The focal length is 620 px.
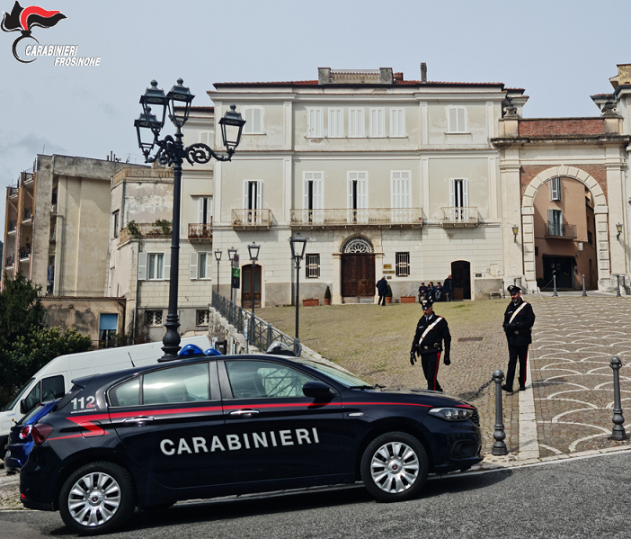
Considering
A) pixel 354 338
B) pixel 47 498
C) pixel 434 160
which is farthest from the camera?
pixel 434 160

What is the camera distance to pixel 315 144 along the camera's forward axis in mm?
37125

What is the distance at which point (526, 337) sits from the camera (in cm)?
1055

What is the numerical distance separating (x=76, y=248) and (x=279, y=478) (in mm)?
46886

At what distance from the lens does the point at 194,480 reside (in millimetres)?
5387

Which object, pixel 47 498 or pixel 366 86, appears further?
pixel 366 86

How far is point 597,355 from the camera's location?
1360cm

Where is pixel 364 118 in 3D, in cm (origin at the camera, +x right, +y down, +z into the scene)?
(292, -900, 3691)

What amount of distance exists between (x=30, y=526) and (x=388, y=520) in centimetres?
343

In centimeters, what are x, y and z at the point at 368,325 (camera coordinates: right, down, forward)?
(203, 215, 2389)

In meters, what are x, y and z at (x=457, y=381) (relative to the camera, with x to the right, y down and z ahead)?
(2.86, 2.27, 12.52)

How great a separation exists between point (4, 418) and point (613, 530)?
45.1ft

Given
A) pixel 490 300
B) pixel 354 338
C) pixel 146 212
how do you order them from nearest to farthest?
pixel 354 338
pixel 490 300
pixel 146 212

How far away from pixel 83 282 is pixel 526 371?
4321cm

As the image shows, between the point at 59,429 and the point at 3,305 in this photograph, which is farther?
the point at 3,305

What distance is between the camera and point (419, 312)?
86.2 ft

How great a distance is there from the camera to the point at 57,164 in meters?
47.6

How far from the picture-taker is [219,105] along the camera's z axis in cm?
3734

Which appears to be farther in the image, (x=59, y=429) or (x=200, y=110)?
(x=200, y=110)

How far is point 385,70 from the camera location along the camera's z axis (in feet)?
125

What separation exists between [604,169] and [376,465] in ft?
113

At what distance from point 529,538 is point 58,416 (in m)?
4.00

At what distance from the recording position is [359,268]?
36.2 m
